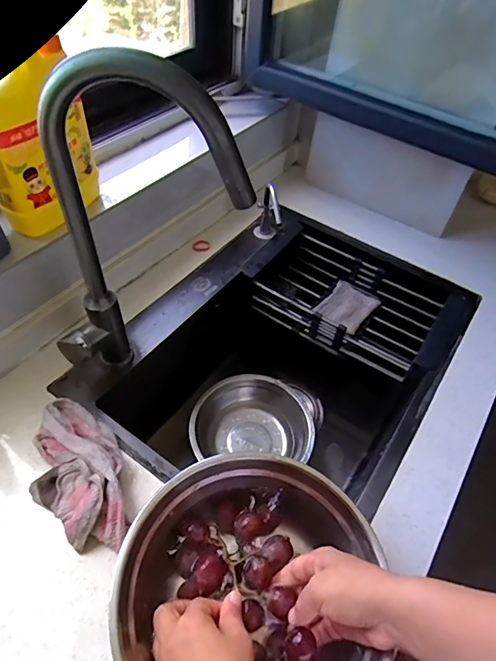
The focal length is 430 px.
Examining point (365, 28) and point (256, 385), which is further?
point (365, 28)

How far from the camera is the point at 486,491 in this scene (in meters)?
1.479

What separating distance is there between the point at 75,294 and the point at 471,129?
700 millimetres

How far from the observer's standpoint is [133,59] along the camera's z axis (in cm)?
32.4

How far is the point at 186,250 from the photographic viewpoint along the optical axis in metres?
0.825

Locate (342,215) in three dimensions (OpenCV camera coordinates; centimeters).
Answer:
(21.8, -26.4, 99.5)

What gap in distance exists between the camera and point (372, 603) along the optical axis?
0.350 m

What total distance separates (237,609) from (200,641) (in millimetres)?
72

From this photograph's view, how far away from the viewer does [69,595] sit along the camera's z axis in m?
0.450

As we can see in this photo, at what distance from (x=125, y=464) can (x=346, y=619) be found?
305 millimetres

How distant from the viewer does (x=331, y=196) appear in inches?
39.49

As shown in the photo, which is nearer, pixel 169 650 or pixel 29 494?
pixel 169 650

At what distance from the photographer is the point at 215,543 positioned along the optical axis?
0.461 m

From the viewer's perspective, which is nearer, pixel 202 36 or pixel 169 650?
pixel 169 650

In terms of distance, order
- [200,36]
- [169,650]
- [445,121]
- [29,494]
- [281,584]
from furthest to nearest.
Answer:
1. [200,36]
2. [445,121]
3. [29,494]
4. [281,584]
5. [169,650]

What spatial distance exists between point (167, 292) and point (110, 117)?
0.337 meters

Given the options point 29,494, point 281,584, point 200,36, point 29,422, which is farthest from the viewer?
point 200,36

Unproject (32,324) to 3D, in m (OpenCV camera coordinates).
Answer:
(-0.312, -0.008, 0.629)

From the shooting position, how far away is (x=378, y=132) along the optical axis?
2.649ft

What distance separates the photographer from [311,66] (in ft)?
2.814

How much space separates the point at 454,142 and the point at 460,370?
381mm

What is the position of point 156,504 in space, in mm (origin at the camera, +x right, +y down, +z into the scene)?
(-93, 176, 438)

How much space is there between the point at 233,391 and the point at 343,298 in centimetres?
28.8
